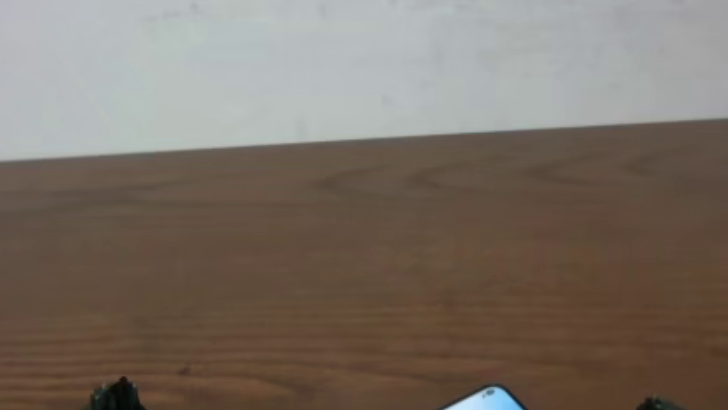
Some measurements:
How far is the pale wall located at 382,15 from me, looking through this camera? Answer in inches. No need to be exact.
The range from the camera to the pale wall located at 382,15 is 22 inches.
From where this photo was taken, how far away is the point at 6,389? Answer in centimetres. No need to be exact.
The point at 6,389 has a depth from the camera of 33 centimetres.
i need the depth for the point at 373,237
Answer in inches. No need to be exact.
From the viewpoint of this photo, the point at 373,237 is 18 inches away.
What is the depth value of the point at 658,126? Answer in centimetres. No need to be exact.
From the viewpoint of this photo, the point at 658,126 is 61 centimetres away.
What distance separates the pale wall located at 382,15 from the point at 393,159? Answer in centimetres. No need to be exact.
The actual distance between the pale wall located at 382,15 and the point at 393,159 is close to 14 centimetres.
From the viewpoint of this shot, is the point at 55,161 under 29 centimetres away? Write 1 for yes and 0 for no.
0
